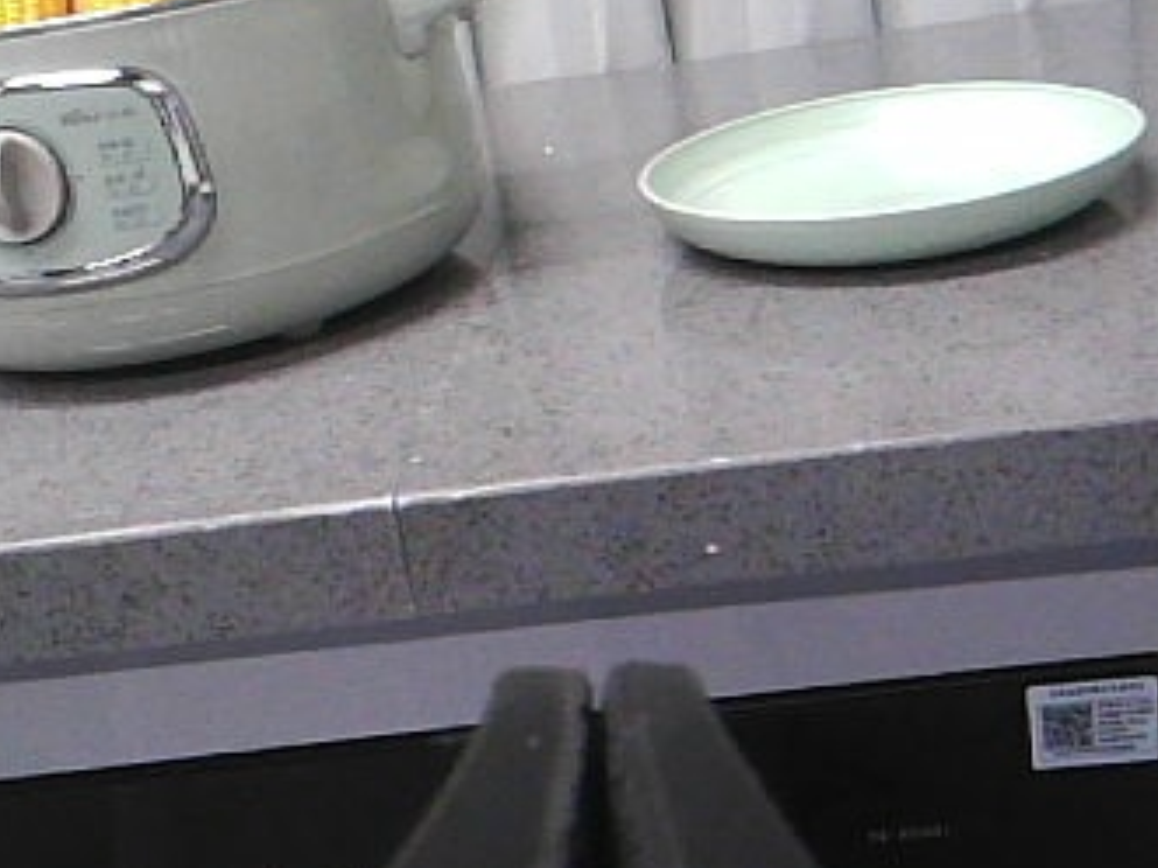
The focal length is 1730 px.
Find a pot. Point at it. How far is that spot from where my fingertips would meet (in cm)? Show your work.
Where the fingertips would meet: pixel (601, 792), depth ≈ 12.0 cm
Pot: pixel (190, 173), depth ≈ 59.9 cm
Ahead = object depth - fingertip depth = 59.9 - 12.0 = 47.9 cm
Right of the fingertips ≈ -14.2 cm
Down from the fingertips ≈ -9.5 cm
Distance = √(ahead² + right² + down²) = √(47.9² + (-14.2)² + (-9.5)²) = 50.9 cm
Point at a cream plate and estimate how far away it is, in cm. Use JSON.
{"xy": [928, 169], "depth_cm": 73.1}
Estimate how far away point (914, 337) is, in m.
0.564
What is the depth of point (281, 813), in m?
0.567
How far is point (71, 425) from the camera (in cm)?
61.3
